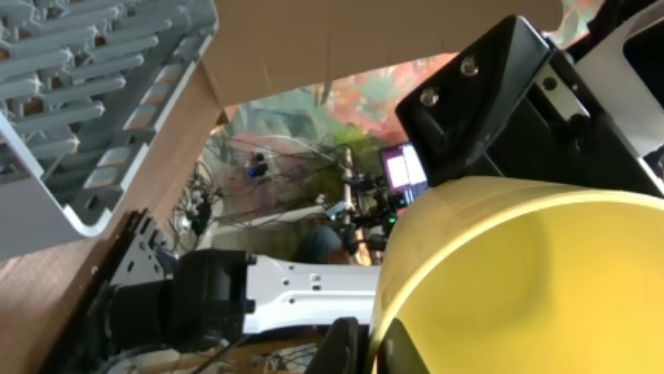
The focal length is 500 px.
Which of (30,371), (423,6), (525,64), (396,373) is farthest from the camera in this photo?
(423,6)

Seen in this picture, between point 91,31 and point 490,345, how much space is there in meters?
0.463

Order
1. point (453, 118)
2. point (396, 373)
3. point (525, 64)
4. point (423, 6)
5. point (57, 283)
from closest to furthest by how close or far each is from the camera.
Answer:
point (396, 373) < point (525, 64) < point (453, 118) < point (57, 283) < point (423, 6)

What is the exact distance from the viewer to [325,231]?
2.045 m

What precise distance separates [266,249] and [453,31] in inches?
78.16

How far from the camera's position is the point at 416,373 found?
0.069 m

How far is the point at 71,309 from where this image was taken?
498 millimetres

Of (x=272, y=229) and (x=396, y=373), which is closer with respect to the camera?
(x=396, y=373)

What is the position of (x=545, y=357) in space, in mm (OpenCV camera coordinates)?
(60, 48, 137)

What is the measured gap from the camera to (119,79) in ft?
1.571

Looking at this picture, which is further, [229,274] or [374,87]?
[374,87]

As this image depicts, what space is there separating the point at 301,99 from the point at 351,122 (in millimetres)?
307

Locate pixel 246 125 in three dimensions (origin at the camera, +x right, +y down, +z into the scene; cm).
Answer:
(-49.0, -35.6, 294.1)

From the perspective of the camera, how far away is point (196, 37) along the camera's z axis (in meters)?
0.702

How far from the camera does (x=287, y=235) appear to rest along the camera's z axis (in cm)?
263.0

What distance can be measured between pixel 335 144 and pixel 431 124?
2.752 metres

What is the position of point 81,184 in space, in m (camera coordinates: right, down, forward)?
(-0.216, -0.003, 0.451)

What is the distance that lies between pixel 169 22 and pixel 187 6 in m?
0.107

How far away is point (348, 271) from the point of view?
508mm

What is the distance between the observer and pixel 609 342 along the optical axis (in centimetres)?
12.5

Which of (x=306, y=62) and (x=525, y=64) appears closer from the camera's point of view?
(x=525, y=64)

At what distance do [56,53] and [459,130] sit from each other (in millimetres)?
358

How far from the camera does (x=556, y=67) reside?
0.201 metres
